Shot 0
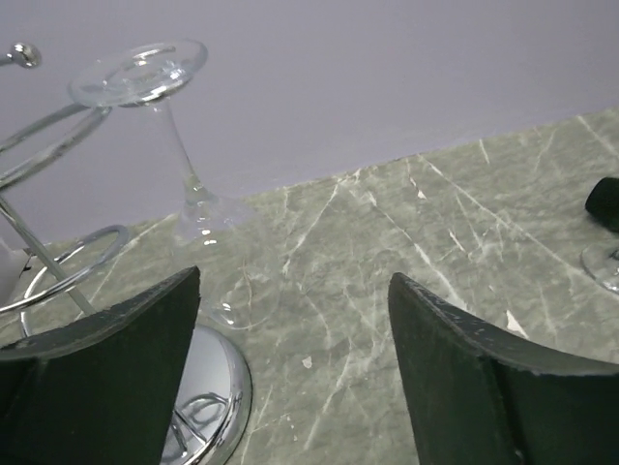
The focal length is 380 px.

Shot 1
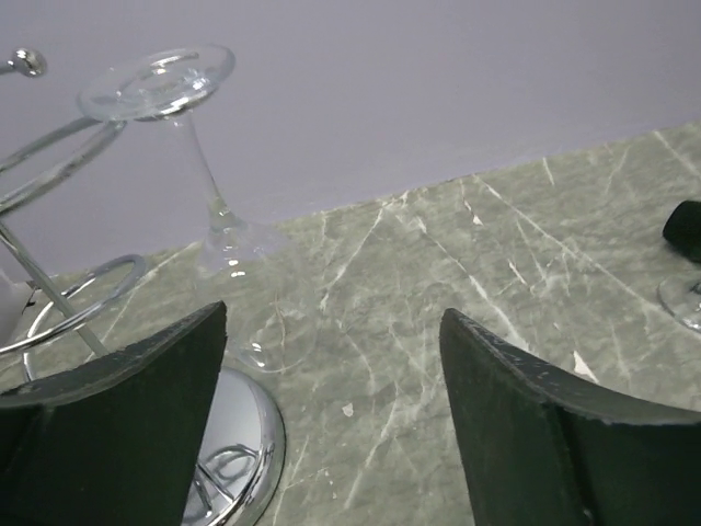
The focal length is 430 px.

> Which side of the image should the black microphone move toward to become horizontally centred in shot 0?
Left.
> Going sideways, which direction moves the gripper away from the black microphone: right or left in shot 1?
Left.
